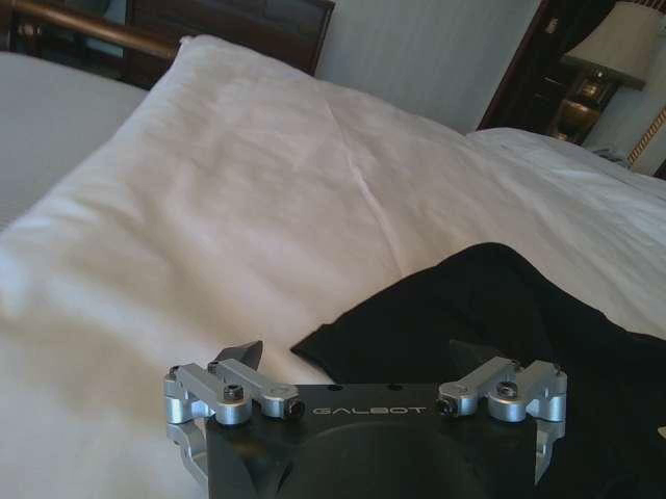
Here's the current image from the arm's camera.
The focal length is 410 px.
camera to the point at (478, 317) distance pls 32.1 cm
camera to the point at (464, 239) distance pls 50.0 cm
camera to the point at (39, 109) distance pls 83.5 cm
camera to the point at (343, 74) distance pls 317.5 cm
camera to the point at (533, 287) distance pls 35.8 cm
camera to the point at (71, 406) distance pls 17.3 cm
